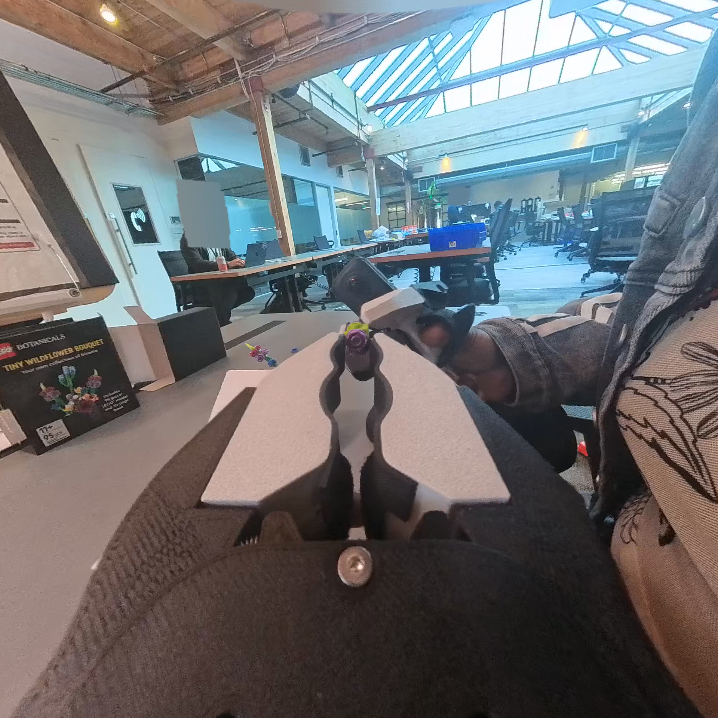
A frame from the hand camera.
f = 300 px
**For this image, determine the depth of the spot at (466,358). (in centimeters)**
About 25.3 centimeters.

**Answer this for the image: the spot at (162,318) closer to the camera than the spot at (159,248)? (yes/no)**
Yes.

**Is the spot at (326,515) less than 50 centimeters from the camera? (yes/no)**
Yes.

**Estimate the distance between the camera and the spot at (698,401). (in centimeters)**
About 13.3 centimeters.

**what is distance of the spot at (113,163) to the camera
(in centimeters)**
About 420.2 centimeters.

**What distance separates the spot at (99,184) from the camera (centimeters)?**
About 405.8 centimeters.

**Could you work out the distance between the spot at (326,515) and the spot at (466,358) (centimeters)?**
About 16.4 centimeters.

